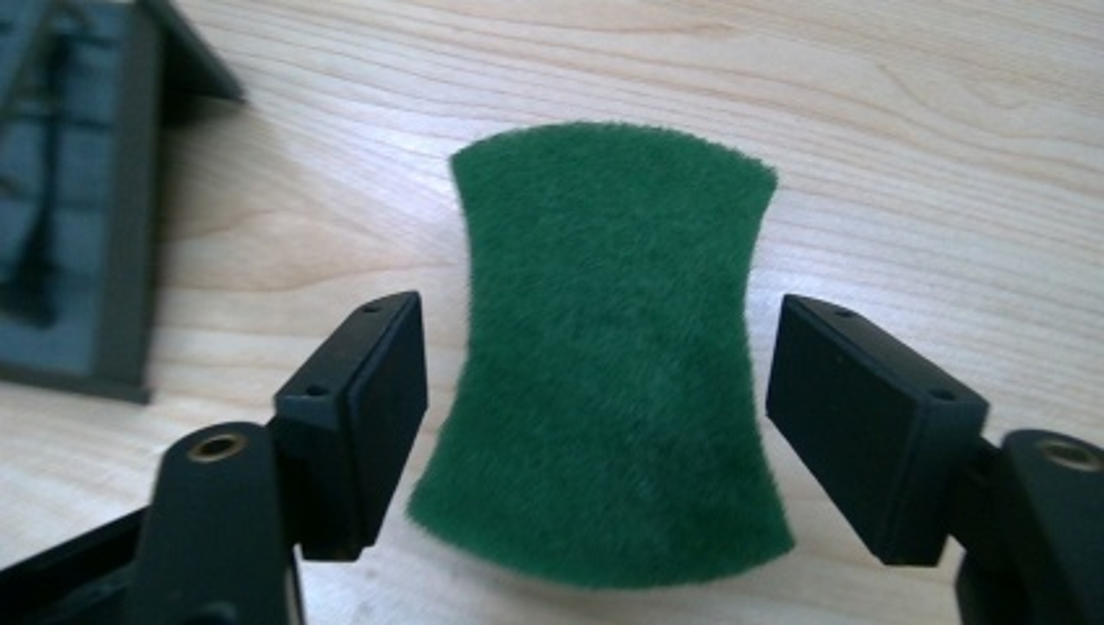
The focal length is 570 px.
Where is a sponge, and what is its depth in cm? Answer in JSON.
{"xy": [594, 483], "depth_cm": 11.2}
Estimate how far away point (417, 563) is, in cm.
13.6
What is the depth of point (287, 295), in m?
0.154
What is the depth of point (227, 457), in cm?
6.4
